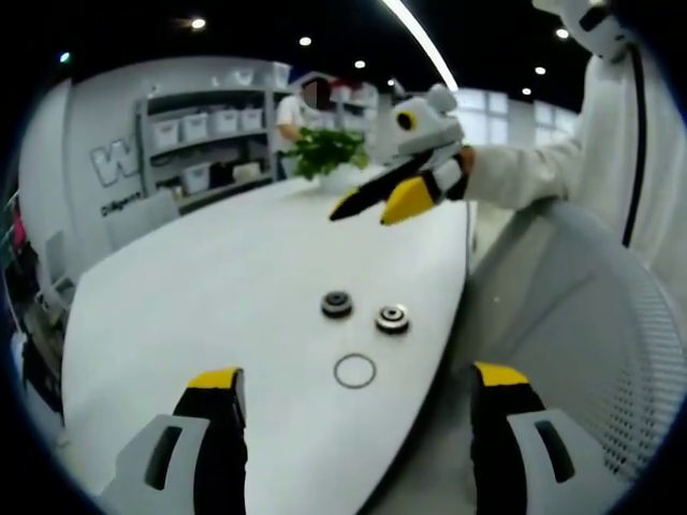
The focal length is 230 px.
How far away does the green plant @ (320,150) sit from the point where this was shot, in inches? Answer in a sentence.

The green plant @ (320,150) has a depth from the camera of 32.9 in.

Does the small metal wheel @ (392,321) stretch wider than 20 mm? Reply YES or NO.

YES

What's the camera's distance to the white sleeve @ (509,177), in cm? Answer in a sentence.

The camera sees the white sleeve @ (509,177) at a depth of 22.5 cm.

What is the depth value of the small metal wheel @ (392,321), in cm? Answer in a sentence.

In this image, the depth of the small metal wheel @ (392,321) is roughly 26.5 cm.

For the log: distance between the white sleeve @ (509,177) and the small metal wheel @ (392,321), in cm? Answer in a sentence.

The real-world distance between the white sleeve @ (509,177) and the small metal wheel @ (392,321) is approximately 23.8 cm.

